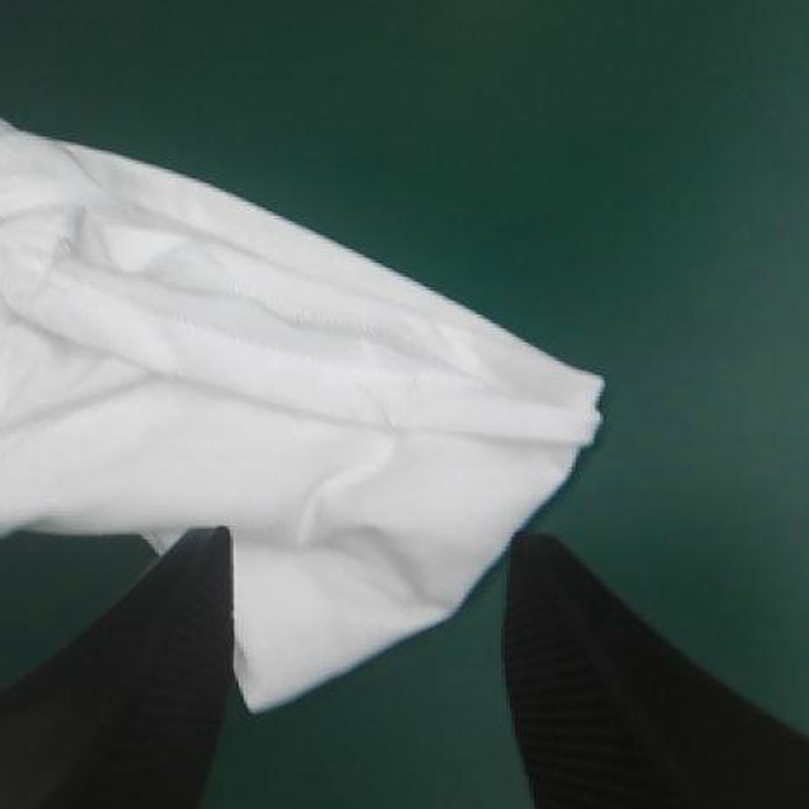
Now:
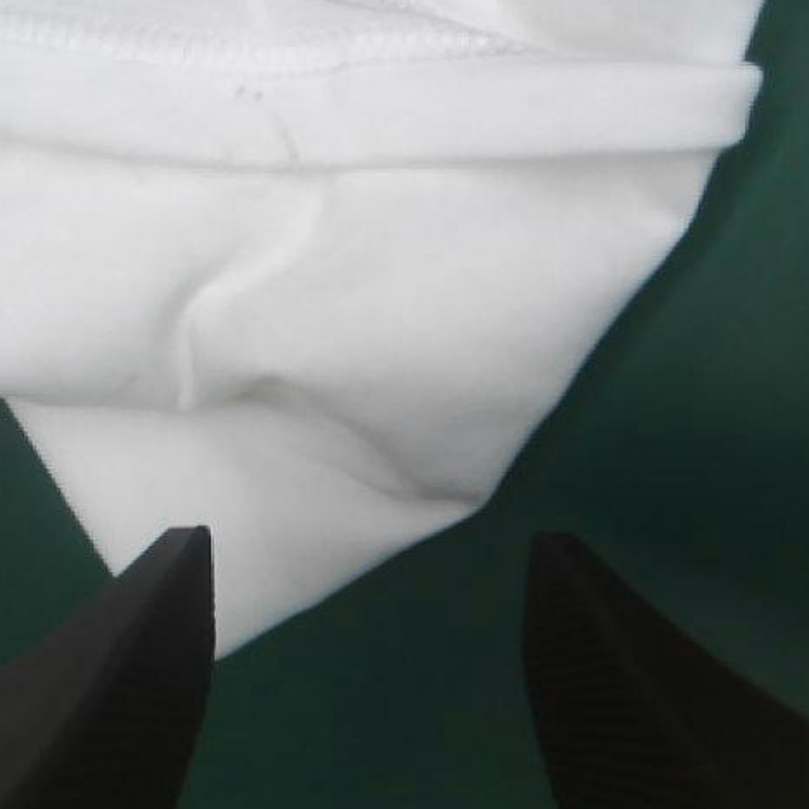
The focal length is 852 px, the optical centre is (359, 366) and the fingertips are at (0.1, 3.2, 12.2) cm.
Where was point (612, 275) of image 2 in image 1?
[532, 496]
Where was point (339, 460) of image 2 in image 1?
[377, 581]
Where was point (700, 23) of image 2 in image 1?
[573, 391]
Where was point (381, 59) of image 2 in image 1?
[433, 383]
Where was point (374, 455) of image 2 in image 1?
[399, 579]
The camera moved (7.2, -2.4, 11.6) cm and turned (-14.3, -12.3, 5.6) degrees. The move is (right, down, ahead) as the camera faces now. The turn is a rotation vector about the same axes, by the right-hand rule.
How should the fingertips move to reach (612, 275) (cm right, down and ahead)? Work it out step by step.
In image 1: (532, 496)
Lens distortion: small
Corrected for the turn = (532, 496) rotated by (14.3, 12.3, -5.6) degrees = (736, 255)
Disparity in x = 736 - 612 = 124 px
Pixels from centre = 736 - 359 = 377 px
Depth = (focal length * move right - pixels from centre * move ahead) / disparity = (852 * 7.2 - 377 * 11.6) / 124 = (6134.4 - 4373.2) / 124 = 1761.2 / 124 = 14.2 cm
Right of the camera = (x - centre x) * depth / focal length = (612 - 359) * 14.2 / 852 = 4.2 cm
Down from the camera = (y - centre y) * depth / focal length = (275 - 366) * 14.2 / 852 = -1.5 cm
From the fingertips = (right, down, depth) - fingertips = (4.2, -1.5, 14.2) - (0.1, 3.2, 12.2) = (4.1, -4.7, 2.0) cm
Would the fingertips close on that exact spot? no
